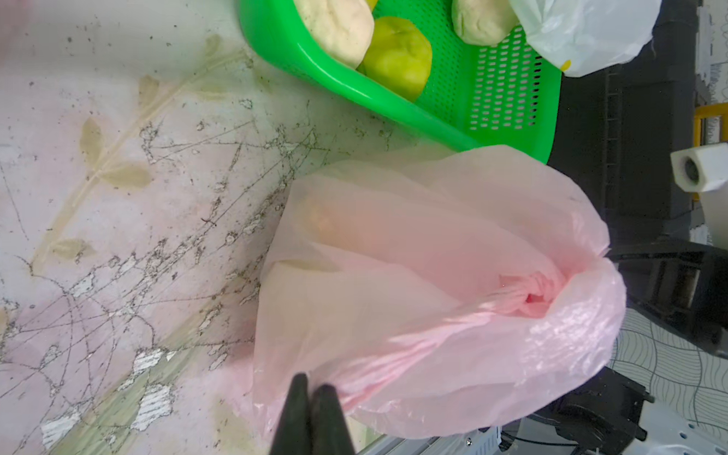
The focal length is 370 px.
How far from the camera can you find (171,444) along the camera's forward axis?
0.820ft

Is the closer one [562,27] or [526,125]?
[562,27]

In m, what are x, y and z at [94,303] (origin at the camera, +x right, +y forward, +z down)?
(-0.161, 0.204, 0.043)

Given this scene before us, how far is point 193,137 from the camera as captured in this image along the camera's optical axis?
0.768 feet

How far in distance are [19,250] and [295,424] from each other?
0.20 m

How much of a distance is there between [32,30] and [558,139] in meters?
0.64

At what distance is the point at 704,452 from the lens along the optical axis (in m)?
0.47

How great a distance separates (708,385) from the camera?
736mm

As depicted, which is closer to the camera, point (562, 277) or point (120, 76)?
point (562, 277)

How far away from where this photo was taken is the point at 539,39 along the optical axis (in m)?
0.36

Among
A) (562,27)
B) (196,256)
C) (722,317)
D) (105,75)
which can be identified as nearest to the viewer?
(105,75)

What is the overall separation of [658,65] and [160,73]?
600 millimetres

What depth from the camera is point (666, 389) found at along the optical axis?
0.78 metres

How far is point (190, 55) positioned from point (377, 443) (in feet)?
1.27

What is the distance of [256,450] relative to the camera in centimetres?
30.1

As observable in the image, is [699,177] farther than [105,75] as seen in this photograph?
Yes

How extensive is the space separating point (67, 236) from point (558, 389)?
25.0 centimetres

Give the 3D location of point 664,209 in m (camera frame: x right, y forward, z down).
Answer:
(0.377, 0.533, -0.026)

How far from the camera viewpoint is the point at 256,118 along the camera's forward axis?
0.879 ft

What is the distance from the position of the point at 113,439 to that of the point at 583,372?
257mm

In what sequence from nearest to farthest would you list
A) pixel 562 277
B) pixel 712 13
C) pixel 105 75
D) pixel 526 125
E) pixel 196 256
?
1. pixel 562 277
2. pixel 105 75
3. pixel 196 256
4. pixel 526 125
5. pixel 712 13

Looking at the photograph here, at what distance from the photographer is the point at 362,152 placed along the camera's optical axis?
35.3cm

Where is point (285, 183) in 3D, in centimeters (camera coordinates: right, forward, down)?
(-6.6, 29.4, -3.5)
